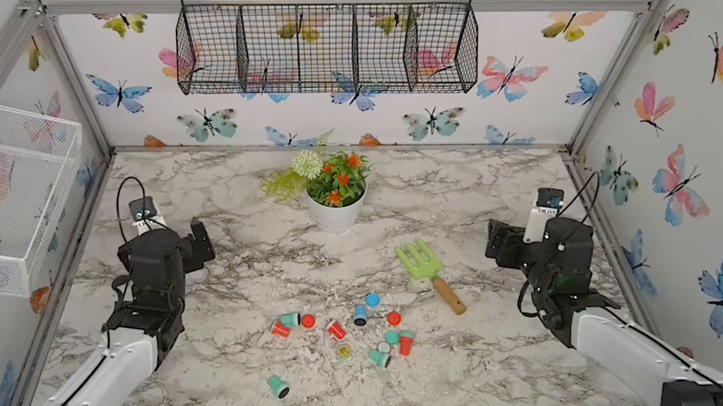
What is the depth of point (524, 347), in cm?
91.7
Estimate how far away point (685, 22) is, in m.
0.911
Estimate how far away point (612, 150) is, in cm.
113.8
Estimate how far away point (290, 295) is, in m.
0.982
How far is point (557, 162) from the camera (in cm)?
121.8
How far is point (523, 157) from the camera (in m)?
1.220
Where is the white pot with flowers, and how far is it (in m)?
(333, 184), 0.972 m
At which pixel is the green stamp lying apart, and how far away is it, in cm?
(279, 387), 84.8 cm
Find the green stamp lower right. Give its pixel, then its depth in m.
(382, 360), 0.876 m
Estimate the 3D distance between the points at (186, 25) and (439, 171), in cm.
65.4
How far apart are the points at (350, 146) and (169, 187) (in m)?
0.458
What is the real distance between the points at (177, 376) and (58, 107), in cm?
63.5
